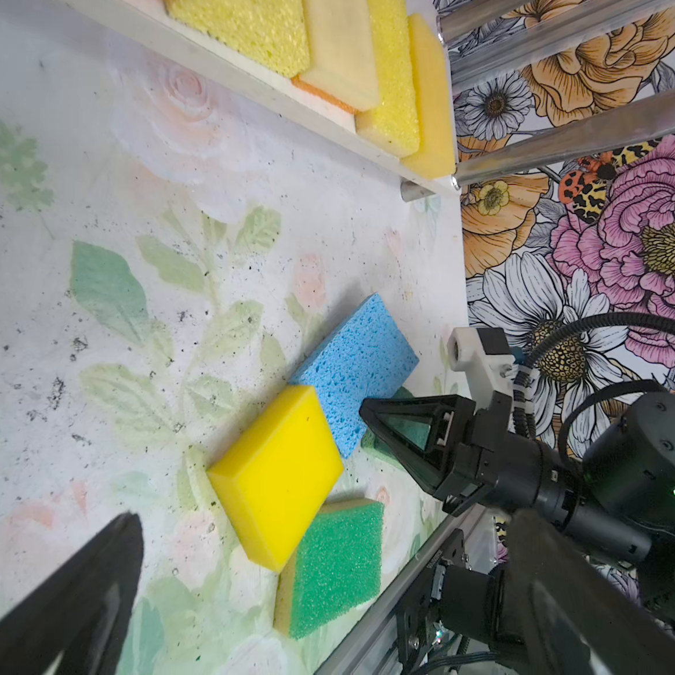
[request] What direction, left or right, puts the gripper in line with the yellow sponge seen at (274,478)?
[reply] It's left for the yellow sponge seen at (274,478).
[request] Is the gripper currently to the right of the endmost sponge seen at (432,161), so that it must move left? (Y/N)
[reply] N
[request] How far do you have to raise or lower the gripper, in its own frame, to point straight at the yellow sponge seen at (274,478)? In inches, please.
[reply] The up/down offset of the yellow sponge seen at (274,478) from the tool axis, in the tool frame, is 4.0 in down.
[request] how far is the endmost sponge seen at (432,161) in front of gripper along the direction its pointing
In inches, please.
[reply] 11.8 in along the approach axis.
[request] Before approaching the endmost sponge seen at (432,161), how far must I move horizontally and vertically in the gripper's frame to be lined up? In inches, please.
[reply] Move the gripper 3.5 in right and 1.8 in up.
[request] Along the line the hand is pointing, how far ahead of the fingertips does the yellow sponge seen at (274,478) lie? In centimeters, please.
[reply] Approx. 10.7 cm.
